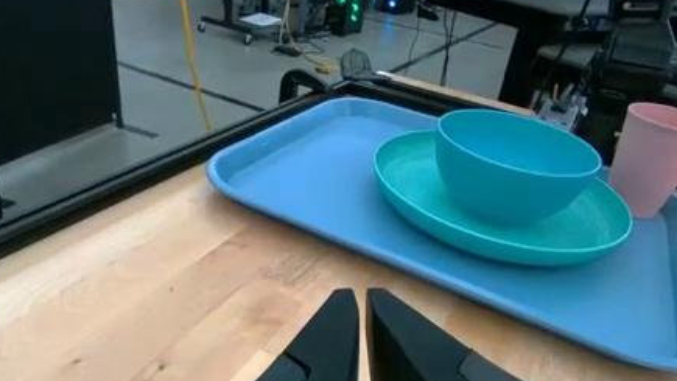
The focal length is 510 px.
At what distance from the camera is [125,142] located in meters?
2.366

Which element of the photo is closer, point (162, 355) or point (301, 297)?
point (162, 355)

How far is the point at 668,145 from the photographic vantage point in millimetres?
511

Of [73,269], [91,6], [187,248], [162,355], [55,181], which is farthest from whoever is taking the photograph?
[91,6]

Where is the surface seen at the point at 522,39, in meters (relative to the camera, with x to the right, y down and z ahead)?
(0.390, -0.320, 1.114)

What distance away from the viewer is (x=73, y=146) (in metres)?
2.251

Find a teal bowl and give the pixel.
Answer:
(519, 165)

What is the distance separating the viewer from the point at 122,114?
2.628 meters

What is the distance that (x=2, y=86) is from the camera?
6.361 feet

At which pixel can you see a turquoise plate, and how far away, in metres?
[570, 237], 0.479 metres

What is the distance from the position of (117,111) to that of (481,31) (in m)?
3.289

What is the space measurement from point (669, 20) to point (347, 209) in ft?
1.518

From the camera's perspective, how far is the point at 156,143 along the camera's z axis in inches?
94.09

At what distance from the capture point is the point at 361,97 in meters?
0.806

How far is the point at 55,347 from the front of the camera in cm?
29.5

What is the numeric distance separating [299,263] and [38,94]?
2.159m

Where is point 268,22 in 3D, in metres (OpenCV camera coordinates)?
(-0.586, -1.385, 4.211)

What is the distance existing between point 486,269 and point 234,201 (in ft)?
0.774

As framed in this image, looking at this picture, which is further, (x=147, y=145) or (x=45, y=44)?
(x=147, y=145)
